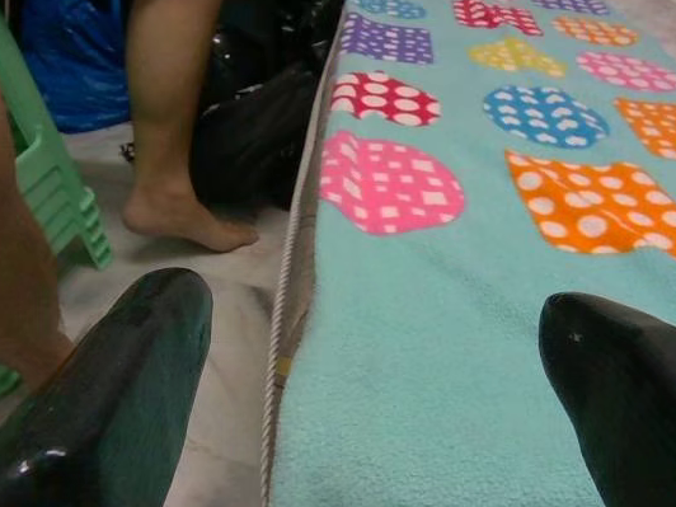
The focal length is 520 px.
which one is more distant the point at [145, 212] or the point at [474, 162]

point at [145, 212]

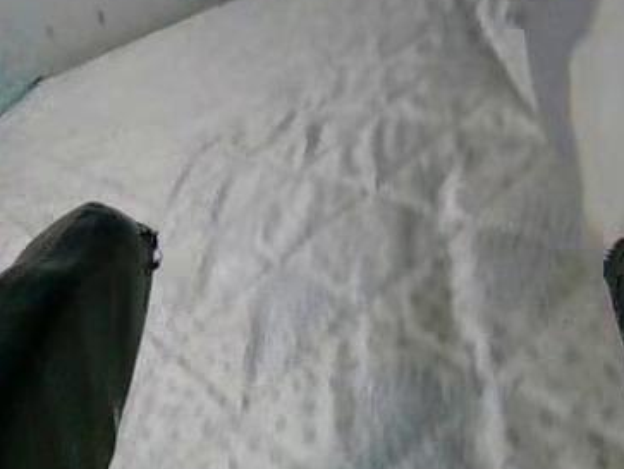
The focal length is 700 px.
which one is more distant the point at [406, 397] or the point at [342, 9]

point at [342, 9]

